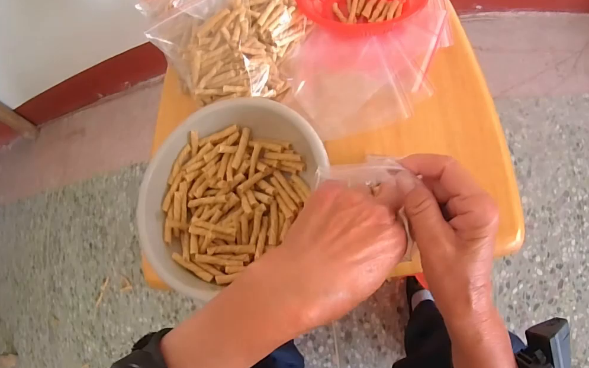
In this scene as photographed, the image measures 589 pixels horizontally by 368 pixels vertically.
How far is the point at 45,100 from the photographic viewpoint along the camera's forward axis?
3.346ft

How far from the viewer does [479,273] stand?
0.193 meters

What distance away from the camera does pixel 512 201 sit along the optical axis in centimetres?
31.0

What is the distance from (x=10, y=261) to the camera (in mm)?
967

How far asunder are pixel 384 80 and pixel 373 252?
245 mm

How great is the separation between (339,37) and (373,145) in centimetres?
15.8

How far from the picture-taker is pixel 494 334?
0.200 metres

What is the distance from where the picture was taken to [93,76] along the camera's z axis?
98.8 cm

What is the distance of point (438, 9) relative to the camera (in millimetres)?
398

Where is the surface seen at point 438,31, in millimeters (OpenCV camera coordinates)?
(169, -186, 387)

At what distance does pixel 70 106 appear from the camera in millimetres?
1087

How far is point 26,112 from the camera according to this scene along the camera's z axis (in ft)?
3.406

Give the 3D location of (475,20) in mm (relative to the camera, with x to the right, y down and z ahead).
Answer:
(492, -462, 850)

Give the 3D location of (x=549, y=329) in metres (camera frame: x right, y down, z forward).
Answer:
(0.186, 0.106, 0.204)

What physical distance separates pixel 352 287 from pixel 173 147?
24.9cm
